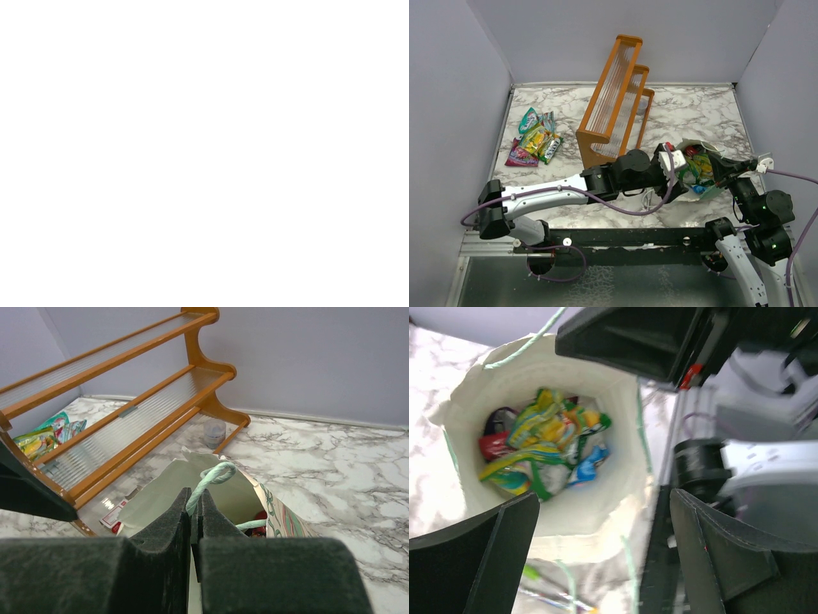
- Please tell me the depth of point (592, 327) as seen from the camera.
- Approx. 15.5 centimetres.
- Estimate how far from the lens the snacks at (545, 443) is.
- Approx. 38.5 centimetres.
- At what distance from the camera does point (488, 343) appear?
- Approx. 64.7 centimetres.
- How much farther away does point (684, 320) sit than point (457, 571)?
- Approx. 7.8 centimetres.
